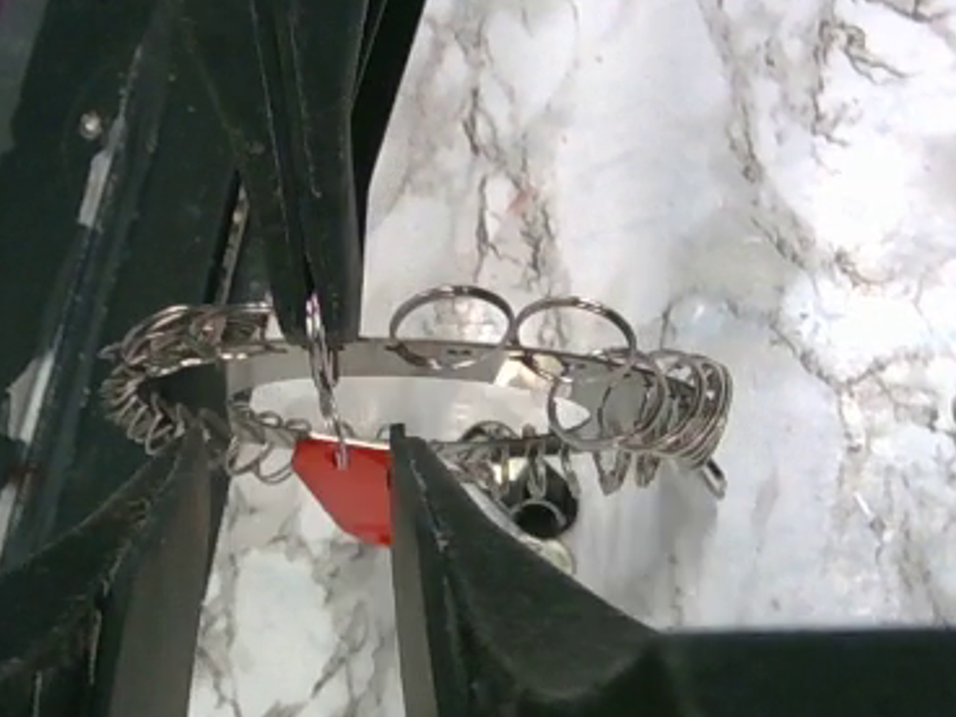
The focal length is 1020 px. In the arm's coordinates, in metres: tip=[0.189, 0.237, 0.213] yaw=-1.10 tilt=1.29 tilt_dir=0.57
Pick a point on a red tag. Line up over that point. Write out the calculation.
Red tag: at (352, 492)
Going straight down, the gripper lands at: (382, 528)
Error right in the image ≈ -0.004 m
Error up in the image ≈ 0.007 m
Image right, in the arm's axes = (cos(yaw), sin(yaw)) = (cos(-1.10), sin(-1.10)) = (0.454, -0.891)
Image up, in the arm's axes = (-sin(yaw), cos(yaw)) = (0.891, 0.454)
Move = error right × image right + error up × image up = -0.004 × (0.454, -0.891) + 0.007 × (0.891, 0.454) = (0.004, 0.007) m
Goal = tip + move = (0.189, 0.237) + (0.004, 0.007) = (0.193, 0.244) m
Distance to move = √(0.004² + 0.007²) = 0.008 m
Lined up to begin with (within 0.02 m)? 0.008 < 0.02, so yes
